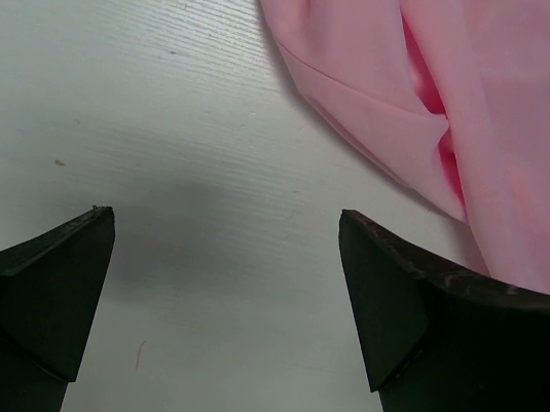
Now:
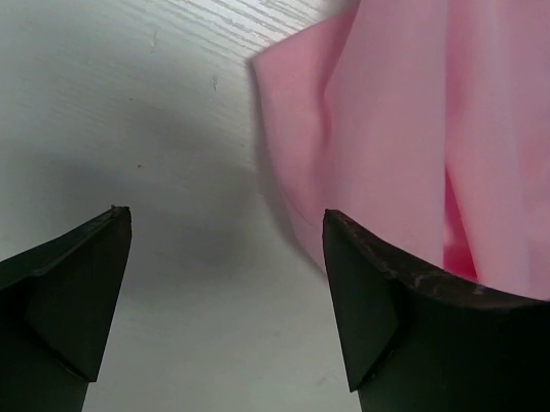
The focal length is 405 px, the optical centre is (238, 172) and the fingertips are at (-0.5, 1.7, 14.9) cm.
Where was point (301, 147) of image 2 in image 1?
[291, 12]
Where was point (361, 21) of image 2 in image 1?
out of view
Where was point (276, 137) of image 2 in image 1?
[271, 7]
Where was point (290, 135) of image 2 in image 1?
[281, 5]
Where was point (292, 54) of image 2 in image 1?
out of view
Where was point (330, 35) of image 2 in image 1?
out of view
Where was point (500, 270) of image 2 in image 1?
[466, 108]
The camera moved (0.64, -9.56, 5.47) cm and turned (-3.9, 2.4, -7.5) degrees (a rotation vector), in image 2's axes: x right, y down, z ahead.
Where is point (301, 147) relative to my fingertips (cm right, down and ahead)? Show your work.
In image 1: (291, 12)
Lens distortion: small
Without the rotation = (291, 12) rotated by (3.9, -2.4, 7.5) degrees = (298, -12)
Parallax in y = -12 - 147 = -159 px
Pixels from centre = -12 - 172 = -184 px
Depth = (focal length × move down - pixels from centre × move ahead) / parallax = (405 × (-9.56) - (-184) × 5.47) / (-159) = (-3871.8 - (-1006.48)) / (-159) = -2865.32 / (-159) = 18.0 cm
Right of the camera = (x - centre x) × depth / focal length = (301 - 238) × 18.0 / 405 = 2.8 cm
Down from the camera = (y - centre y) × depth / focal length = (147 - 172) × 18.0 / 405 = -1.1 cm
Offset = (right, down, depth) - fingertips = (2.8, -1.1, 18.0) - (-0.5, 1.7, 14.9) = (3.3, -2.8, 3.1) cm
Would the fingertips close on that exact spot? no
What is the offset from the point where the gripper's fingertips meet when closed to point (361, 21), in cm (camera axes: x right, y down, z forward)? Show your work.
In image 1: out of view, so can't triangulate
Estimated depth ≈ 16.5 cm
Right of the camera = (x - centre x) × depth / focal length = (361 - 238) × 16.5 / 405 = 5.0 cm
Down from the camera = (y - centre y) × depth / focal length = (21 - 172) × 16.5 / 405 = -6.2 cm
Offset = (right, down, depth) - fingertips = (5.0, -6.2, 16.5) - (-0.5, 1.7, 14.9) = (5.5, -7.9, 1.6) cm
Would the fingertips close on that exact spot? no
